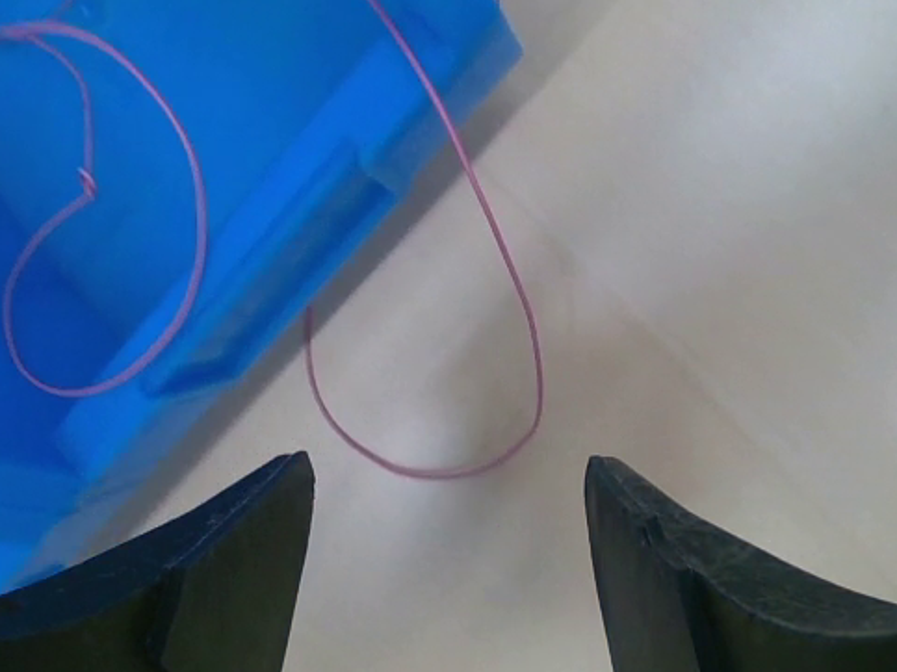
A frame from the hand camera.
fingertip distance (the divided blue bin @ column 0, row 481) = 98 mm.
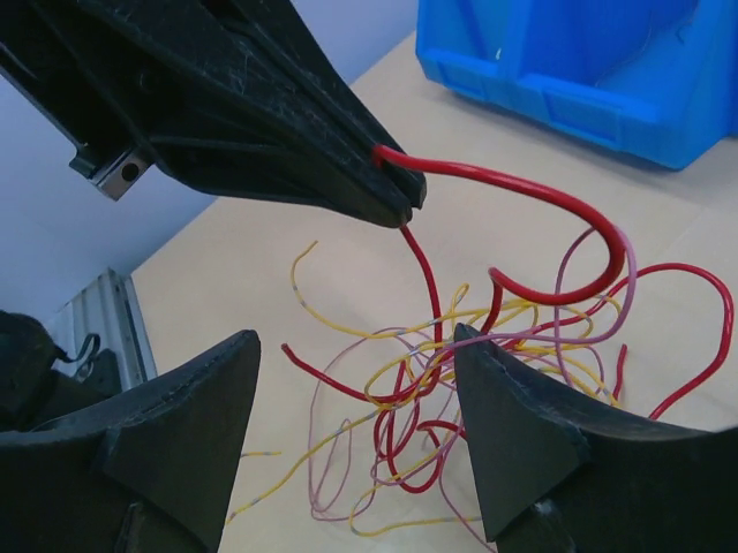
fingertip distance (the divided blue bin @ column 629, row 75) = 377 mm.
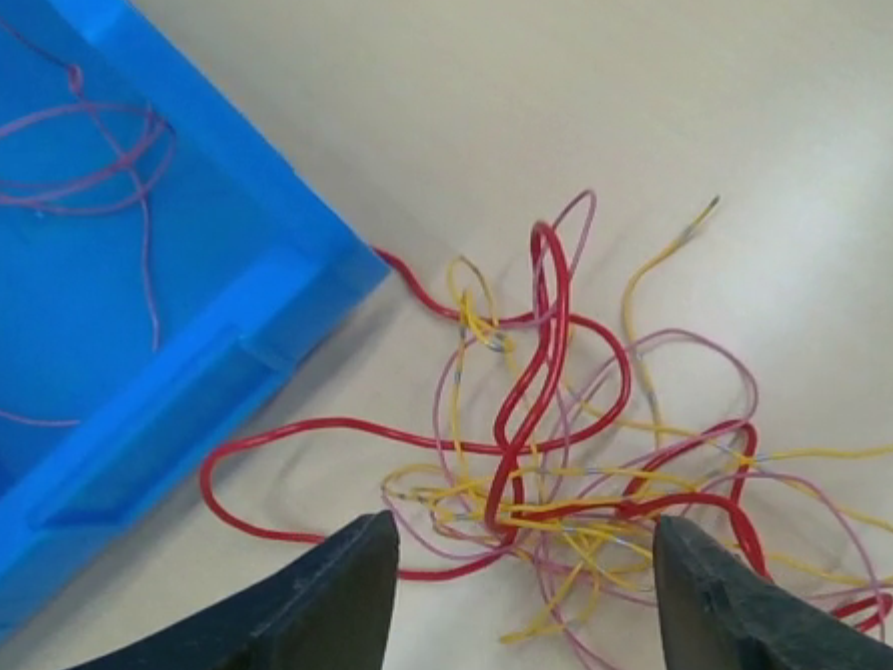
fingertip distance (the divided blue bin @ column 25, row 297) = 217 mm.
